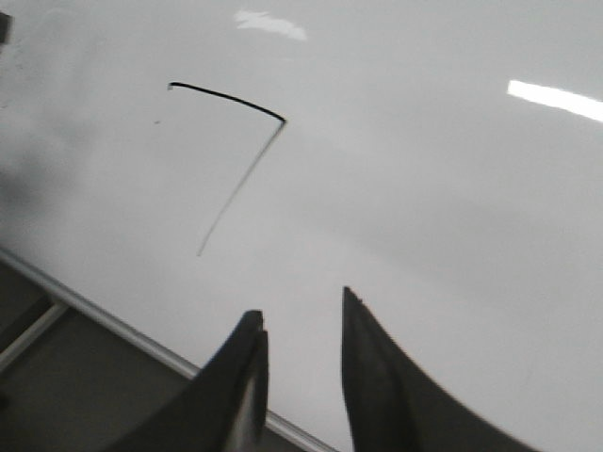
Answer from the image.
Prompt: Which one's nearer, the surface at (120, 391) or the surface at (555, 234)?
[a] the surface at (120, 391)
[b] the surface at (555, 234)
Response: b

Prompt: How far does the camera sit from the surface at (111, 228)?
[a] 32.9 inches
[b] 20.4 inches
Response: b

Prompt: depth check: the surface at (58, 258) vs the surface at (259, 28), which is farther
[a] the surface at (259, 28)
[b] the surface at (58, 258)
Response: b

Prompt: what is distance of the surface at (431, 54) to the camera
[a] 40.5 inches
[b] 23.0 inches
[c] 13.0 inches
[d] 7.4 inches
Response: c

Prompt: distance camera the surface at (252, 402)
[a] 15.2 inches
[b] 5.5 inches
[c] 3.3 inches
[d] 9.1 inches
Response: c

